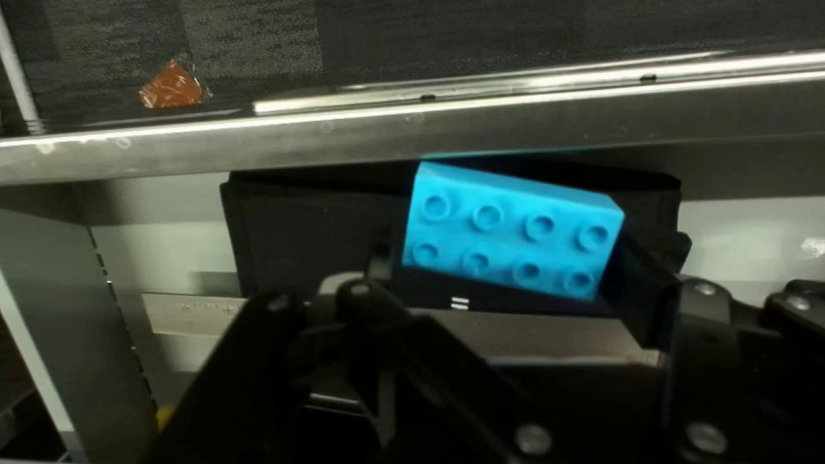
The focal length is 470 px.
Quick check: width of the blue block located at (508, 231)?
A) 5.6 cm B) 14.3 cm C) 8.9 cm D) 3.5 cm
D) 3.5 cm

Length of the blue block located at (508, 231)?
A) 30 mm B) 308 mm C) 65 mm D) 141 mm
C) 65 mm

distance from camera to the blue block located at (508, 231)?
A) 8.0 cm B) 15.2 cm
B) 15.2 cm

